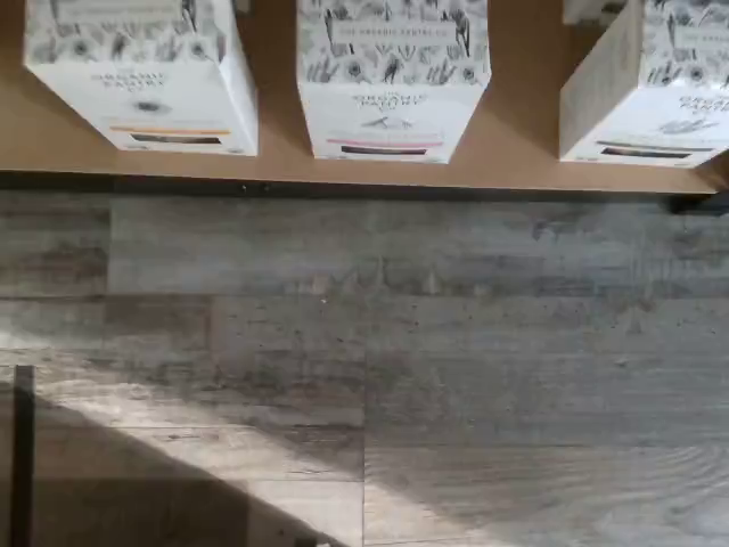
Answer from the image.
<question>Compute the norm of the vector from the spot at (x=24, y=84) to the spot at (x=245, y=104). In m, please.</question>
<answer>0.22 metres</answer>
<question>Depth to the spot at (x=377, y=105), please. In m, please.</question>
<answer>0.46 metres</answer>
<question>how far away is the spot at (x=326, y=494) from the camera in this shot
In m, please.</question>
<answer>0.64 metres</answer>
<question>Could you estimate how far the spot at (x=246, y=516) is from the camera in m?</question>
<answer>0.63 metres</answer>
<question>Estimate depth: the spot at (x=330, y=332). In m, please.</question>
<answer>0.66 metres</answer>
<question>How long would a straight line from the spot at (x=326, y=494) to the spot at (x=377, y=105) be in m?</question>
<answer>0.36 metres</answer>
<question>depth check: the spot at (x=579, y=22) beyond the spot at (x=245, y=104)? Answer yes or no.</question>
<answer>yes</answer>
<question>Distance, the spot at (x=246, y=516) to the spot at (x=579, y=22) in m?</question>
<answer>0.54 metres</answer>
